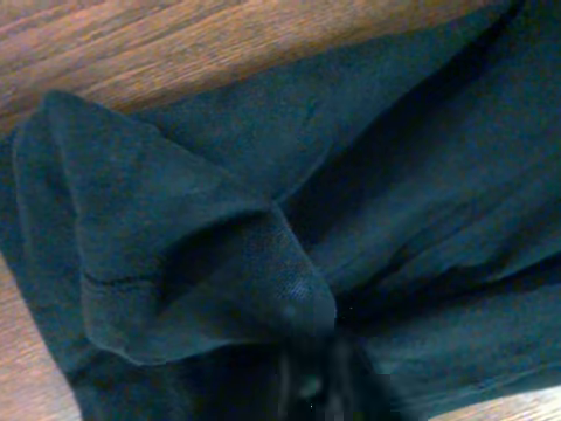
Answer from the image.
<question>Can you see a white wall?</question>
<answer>No</answer>
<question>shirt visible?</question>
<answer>Yes</answer>
